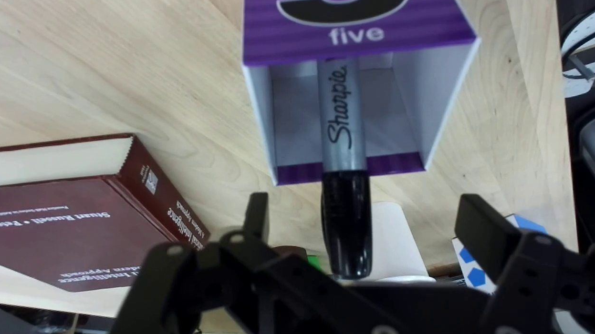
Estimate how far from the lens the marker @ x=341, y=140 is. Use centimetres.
16
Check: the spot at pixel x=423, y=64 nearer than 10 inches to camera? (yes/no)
yes
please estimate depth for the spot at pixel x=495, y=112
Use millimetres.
273
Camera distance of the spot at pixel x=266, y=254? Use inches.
4
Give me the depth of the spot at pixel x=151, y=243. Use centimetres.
34
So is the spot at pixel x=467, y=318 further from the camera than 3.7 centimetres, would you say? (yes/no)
yes
